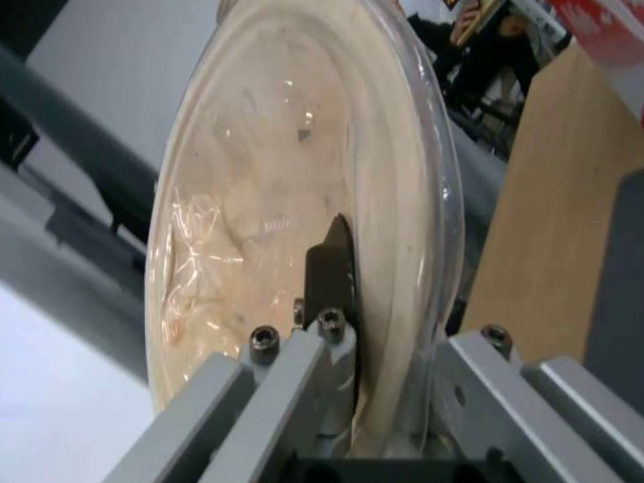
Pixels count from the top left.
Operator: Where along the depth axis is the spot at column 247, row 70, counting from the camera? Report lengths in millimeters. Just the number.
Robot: 177
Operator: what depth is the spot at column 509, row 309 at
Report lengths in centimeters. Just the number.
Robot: 57.8
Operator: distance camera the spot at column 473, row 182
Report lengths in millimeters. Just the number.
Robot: 1160
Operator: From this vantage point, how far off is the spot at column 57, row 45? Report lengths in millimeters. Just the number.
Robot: 2531
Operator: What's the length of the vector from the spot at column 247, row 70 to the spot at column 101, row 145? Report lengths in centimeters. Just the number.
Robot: 46.6
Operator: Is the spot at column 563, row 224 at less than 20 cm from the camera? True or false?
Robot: False.
